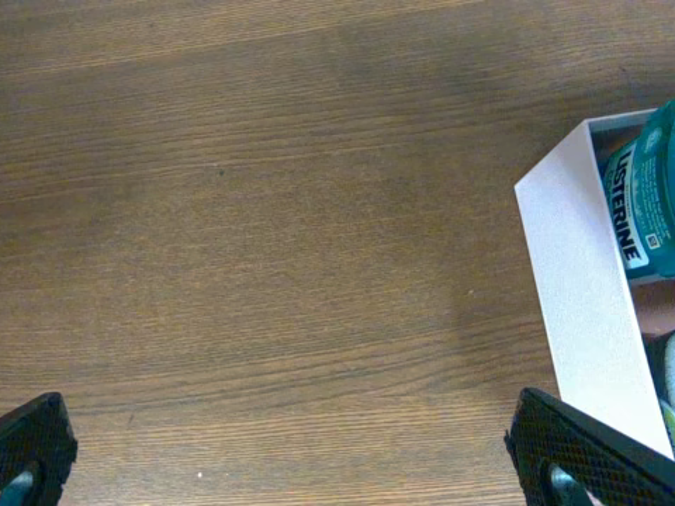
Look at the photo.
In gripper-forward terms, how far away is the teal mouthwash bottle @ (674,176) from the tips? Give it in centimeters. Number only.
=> 10.2
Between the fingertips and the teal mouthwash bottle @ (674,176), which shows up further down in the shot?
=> the fingertips
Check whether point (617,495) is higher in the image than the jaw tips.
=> no
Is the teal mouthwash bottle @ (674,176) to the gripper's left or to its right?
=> right
